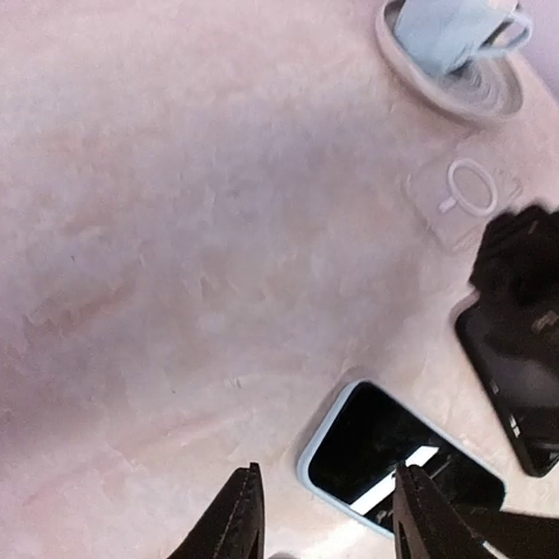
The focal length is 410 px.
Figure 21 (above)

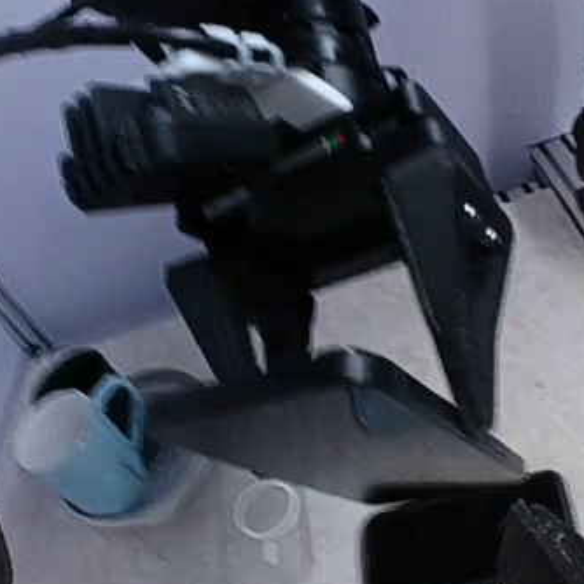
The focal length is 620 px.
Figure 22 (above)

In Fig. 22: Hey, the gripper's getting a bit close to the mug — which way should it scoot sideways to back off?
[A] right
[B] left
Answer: [A] right
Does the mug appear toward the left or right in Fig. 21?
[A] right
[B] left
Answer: [A] right
